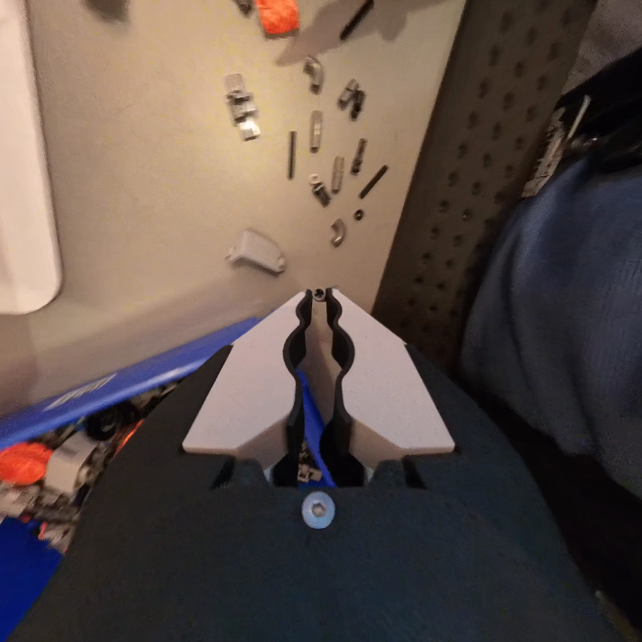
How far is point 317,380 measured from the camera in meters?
0.27

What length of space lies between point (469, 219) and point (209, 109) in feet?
0.72

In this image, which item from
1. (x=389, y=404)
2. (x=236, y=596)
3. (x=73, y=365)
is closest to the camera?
(x=236, y=596)

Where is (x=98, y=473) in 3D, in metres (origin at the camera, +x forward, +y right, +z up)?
(0.231, -0.189, -0.130)

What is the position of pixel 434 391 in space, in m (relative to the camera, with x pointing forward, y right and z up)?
(0.077, 0.032, -0.020)

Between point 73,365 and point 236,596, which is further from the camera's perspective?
point 73,365

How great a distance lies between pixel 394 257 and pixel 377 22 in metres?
0.17

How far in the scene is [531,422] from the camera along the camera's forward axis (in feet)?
0.66

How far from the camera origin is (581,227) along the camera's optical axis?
16.0cm

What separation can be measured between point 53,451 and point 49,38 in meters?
0.29

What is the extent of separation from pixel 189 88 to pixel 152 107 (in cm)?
2.8

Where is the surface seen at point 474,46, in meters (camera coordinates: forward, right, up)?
(0.201, 0.114, 0.202)

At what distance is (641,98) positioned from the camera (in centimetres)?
16.4

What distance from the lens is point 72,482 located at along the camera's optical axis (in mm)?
226

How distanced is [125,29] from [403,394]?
269 millimetres

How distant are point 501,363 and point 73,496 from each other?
0.39 m

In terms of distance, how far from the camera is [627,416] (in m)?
0.14

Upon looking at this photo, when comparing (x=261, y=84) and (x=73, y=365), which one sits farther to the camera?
(x=73, y=365)

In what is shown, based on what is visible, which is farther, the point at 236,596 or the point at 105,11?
the point at 105,11

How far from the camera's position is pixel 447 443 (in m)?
0.06

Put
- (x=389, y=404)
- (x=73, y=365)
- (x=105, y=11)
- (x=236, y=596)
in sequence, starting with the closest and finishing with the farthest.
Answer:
1. (x=236, y=596)
2. (x=389, y=404)
3. (x=105, y=11)
4. (x=73, y=365)

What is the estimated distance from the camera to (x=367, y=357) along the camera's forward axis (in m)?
0.09

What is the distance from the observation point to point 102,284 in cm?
20.9
